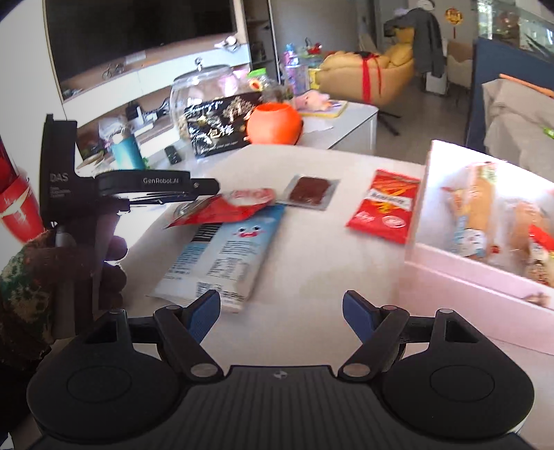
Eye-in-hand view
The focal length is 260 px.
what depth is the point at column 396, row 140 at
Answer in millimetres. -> 1673
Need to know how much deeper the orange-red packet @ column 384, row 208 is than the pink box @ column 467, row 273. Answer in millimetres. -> 133
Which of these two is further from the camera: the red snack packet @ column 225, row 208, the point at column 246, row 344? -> red snack packet @ column 225, row 208
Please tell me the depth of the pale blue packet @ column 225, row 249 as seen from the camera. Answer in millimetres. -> 230
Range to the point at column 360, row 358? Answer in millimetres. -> 60
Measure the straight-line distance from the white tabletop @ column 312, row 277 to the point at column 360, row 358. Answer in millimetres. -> 155
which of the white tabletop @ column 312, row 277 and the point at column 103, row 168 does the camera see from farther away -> point at column 103, row 168
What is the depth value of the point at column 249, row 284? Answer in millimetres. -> 207
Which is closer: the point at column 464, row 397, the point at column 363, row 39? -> point at column 464, row 397
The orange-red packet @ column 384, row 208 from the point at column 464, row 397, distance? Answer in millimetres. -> 241
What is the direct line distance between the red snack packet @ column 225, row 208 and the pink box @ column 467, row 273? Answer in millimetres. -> 220
